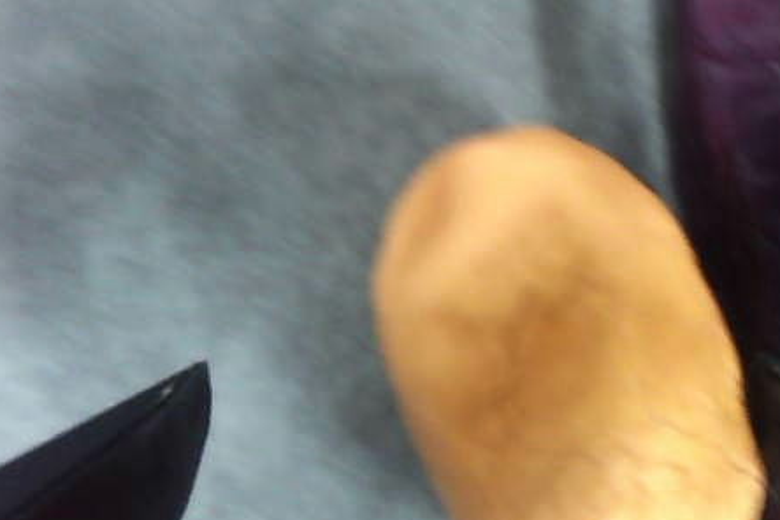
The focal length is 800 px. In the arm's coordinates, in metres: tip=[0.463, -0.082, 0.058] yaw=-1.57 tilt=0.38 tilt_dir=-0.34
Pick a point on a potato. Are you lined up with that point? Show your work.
Potato: pixel (566, 380)
Where the gripper would land: (481, 385)
Offset right in the picture ≈ 0.012 m
Offset up in the picture ≈ 0.002 m
Picture right, in the arm's axes = (cos(yaw), sin(yaw)) = (cos(-1.57), sin(-1.57)) = (0.001, -1.000)
Picture up, in the arm's axes = (-sin(yaw), cos(yaw)) = (1.000, 0.001)
Move = offset right × picture right + offset up × picture up = 0.012 × (0.001, -1.000) + 0.002 × (1.000, 0.001) = (0.002, -0.012) m
New position = tip + move = (0.463, -0.082) + (0.002, -0.012) = (0.465, -0.094) m
Distance to move = √(0.002² + (-0.012)²) = 0.012 m
Lined up (within 0.02 m)? 0.012 < 0.02, so yes
